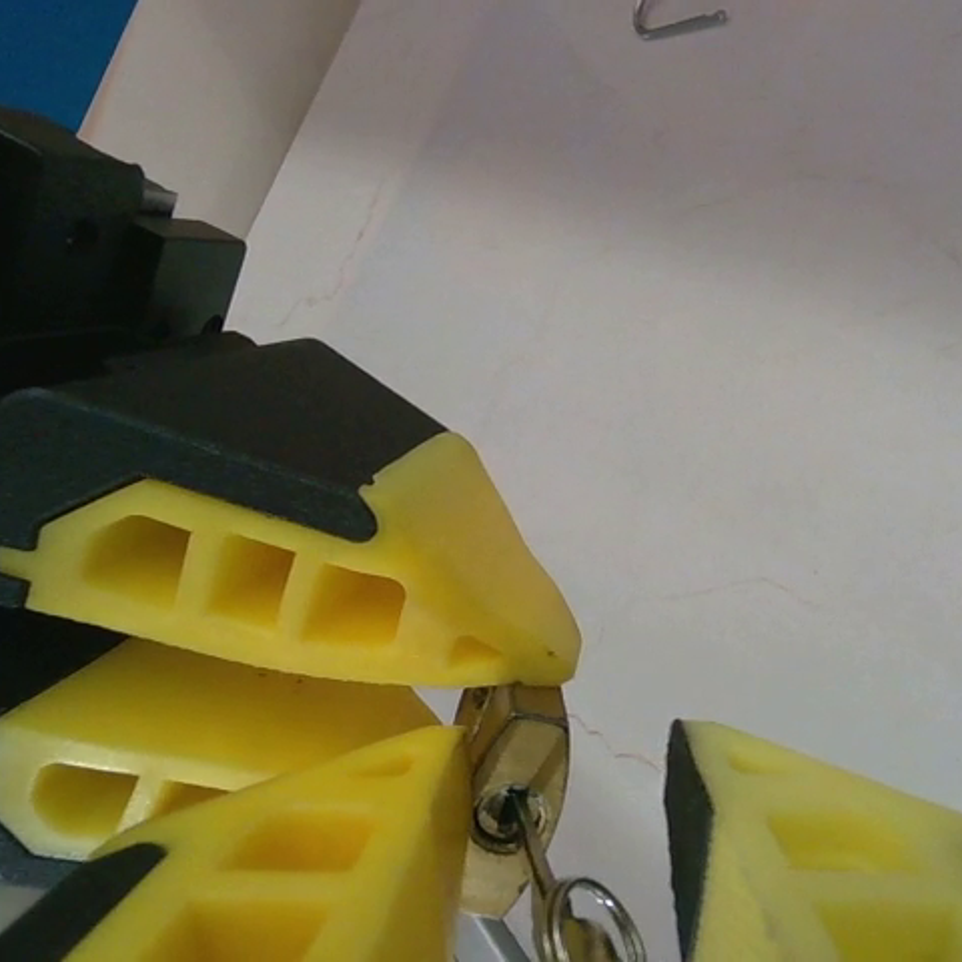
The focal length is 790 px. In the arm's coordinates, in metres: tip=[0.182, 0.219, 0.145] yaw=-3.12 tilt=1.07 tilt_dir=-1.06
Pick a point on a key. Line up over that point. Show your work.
Key: pixel (538, 868)
Spot straight below the gripper: (570, 762)
Offset right in the picture ~ -0.005 m
Offset up in the picture ~ -0.012 m
Picture right, in the arm's axes = (cos(yaw), sin(yaw)) = (cos(-3.12), sin(-3.12)) = (-1.000, -0.022)
Picture up, in the arm's axes = (-sin(yaw), cos(yaw)) = (0.022, -1.000)
Move = offset right * picture right + offset up * picture up = -0.005 * (-1.000, -0.022) + (-0.012) * (0.022, -1.000) = (0.005, 0.012) m
New position = tip + move = (0.182, 0.219) + (0.005, 0.012) = (0.187, 0.231) m
Length of the move = sqrt(0.005**2 + 0.012**2) = 0.013 m
Lined up already (within 0.02 m)? 0.013 < 0.02, so yes
